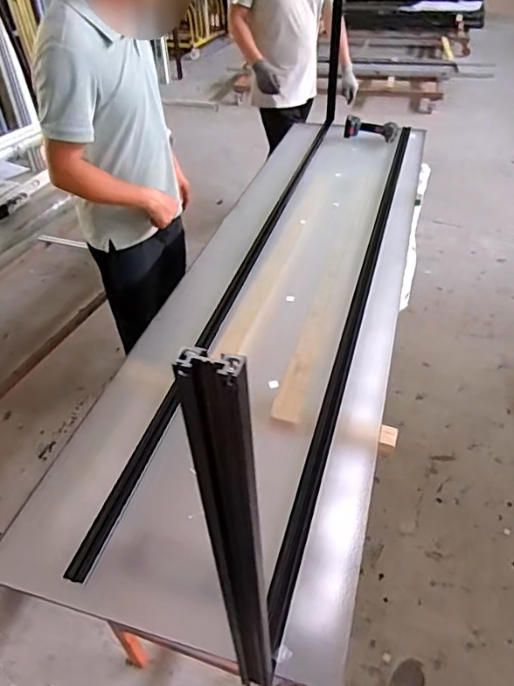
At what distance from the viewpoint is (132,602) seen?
848mm

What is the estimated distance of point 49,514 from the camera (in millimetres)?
896

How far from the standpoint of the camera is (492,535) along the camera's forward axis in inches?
67.76

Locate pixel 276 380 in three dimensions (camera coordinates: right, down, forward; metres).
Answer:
(0.043, 0.081, 1.105)

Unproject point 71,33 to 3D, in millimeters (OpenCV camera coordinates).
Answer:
(-412, -685, 1121)

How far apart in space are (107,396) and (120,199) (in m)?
0.64

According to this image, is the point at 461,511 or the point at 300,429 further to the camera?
the point at 461,511

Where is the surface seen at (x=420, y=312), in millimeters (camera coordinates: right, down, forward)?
(884, -164, 2741)

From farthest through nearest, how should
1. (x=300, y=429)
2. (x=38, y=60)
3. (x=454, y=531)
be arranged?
(x=454, y=531) → (x=38, y=60) → (x=300, y=429)

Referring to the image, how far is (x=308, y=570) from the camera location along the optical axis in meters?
0.81

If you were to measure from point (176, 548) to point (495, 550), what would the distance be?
1248 millimetres

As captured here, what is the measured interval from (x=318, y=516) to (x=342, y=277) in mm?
708

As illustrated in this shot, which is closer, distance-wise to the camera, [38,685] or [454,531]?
[38,685]

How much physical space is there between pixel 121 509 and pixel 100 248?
0.94 m

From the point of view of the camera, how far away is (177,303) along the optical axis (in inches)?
52.56

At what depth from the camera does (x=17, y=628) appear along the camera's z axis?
1.55m

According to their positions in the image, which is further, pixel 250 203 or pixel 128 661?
pixel 250 203

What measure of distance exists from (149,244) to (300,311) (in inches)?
26.53

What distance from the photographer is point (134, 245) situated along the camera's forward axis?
5.248 feet

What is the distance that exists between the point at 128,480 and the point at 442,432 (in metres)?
1.54

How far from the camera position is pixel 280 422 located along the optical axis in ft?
3.41

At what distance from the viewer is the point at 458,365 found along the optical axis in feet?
7.81

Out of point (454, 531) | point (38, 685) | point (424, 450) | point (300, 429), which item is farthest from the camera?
point (424, 450)
